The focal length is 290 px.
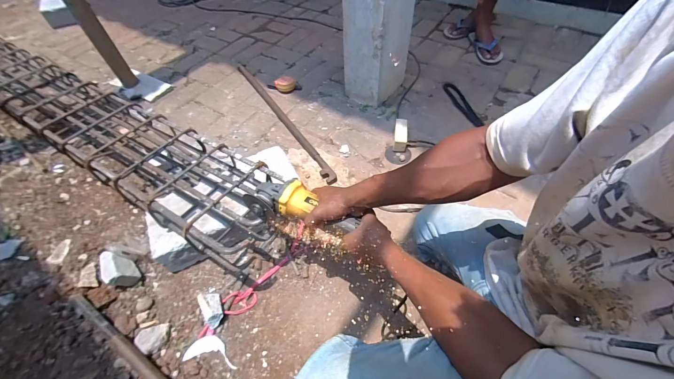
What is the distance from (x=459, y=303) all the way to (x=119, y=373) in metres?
0.69

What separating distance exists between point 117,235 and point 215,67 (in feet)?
3.21

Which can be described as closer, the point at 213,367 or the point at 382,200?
the point at 382,200

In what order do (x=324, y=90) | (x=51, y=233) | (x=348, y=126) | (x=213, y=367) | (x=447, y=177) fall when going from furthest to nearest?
1. (x=324, y=90)
2. (x=348, y=126)
3. (x=51, y=233)
4. (x=213, y=367)
5. (x=447, y=177)

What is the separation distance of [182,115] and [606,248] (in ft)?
4.63

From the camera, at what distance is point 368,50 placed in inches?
38.90

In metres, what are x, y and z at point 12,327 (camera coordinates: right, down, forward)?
(-0.709, 0.302, 0.635)

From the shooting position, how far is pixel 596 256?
21.3cm

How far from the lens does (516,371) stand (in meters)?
0.24

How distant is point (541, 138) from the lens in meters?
0.28

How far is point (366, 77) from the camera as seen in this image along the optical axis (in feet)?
3.53

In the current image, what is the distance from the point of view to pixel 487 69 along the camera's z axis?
1338 millimetres

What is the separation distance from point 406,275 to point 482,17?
1.41 meters

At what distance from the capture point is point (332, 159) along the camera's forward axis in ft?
3.29

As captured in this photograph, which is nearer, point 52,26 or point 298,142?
point 298,142

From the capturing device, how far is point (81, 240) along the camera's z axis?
2.656 ft

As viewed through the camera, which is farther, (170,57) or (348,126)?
(170,57)

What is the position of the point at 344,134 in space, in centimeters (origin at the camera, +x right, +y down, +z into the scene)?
(2.9, -20.5, 108.6)

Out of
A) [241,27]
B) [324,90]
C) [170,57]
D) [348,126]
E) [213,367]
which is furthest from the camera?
[241,27]

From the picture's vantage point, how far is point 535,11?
61.55 inches

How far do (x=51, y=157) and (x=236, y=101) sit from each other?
0.68m

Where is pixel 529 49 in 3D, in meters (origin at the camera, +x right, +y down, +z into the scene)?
(0.940, -0.685, 1.418)

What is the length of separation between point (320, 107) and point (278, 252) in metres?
0.66
